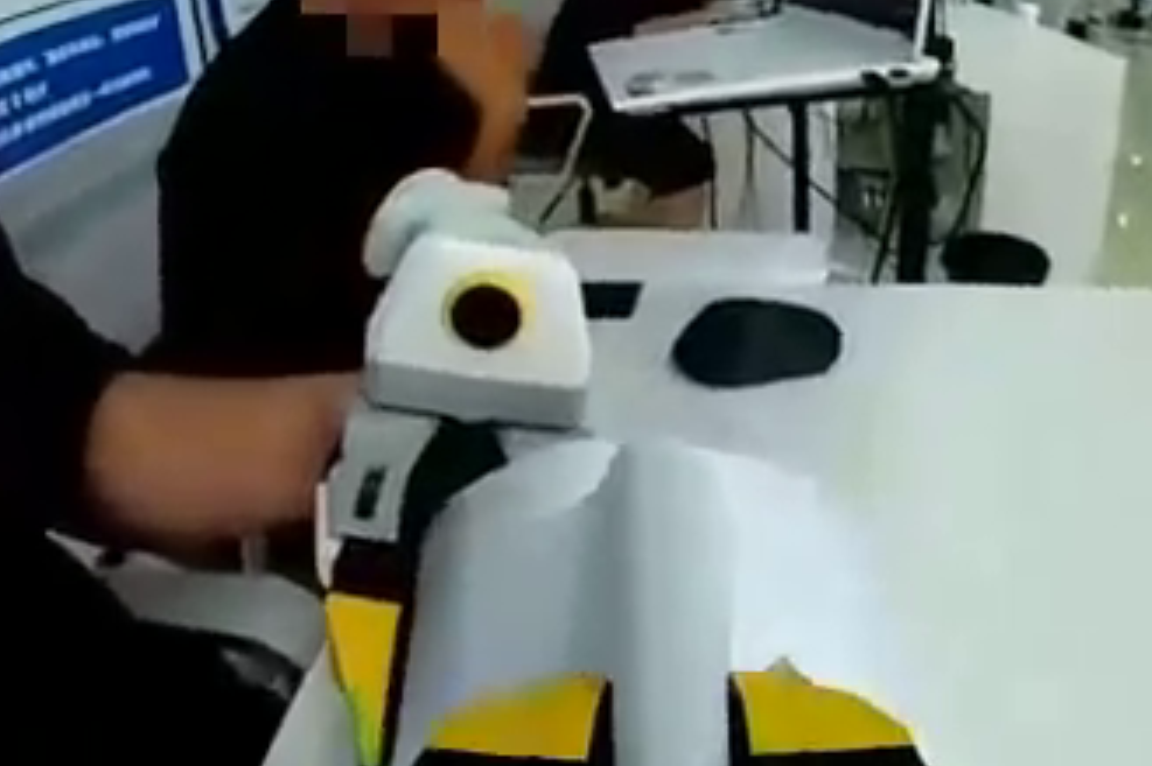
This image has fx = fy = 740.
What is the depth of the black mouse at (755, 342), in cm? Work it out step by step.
True size ≈ 10.3 cm
Edges: (674, 342), (842, 342)
Size in pixels = 842 - 674 = 168 px
Distance from the camera = focal length · true size / size in pixels = 740 · 10.3 / 168 = 45.4 cm
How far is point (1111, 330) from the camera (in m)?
0.451
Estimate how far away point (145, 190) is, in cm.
135.1
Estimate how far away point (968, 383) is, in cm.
41.2
